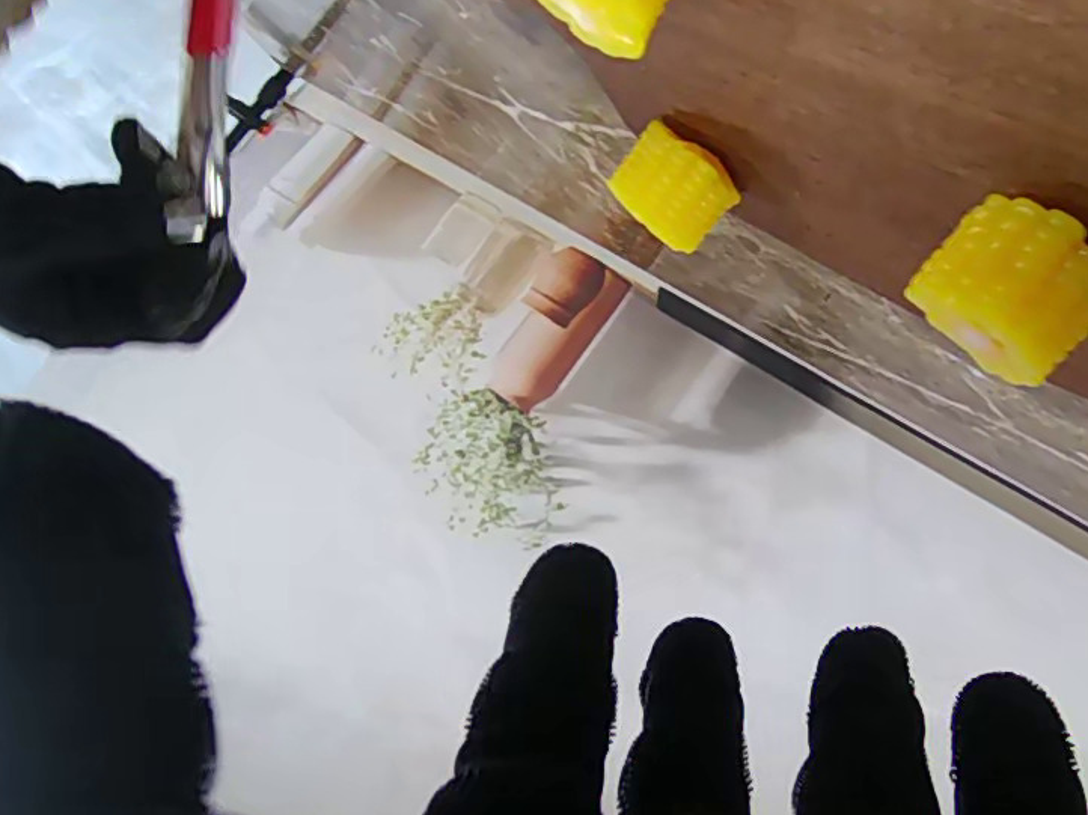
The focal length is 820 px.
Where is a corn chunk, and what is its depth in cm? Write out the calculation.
Location: (1011, 291)
Edge pixels: (957, 226), (1078, 344)
Size in the image = √((1078 - 957)² + (344 - 226)²) = 169 px
Physical size ≈ 4.5 cm
Distance = focal length × physical size / size in the image = 820 × 4.5 / 169 = 21.8 cm
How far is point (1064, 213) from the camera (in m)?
0.218
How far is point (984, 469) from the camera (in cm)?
55.7
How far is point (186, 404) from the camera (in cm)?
94.5
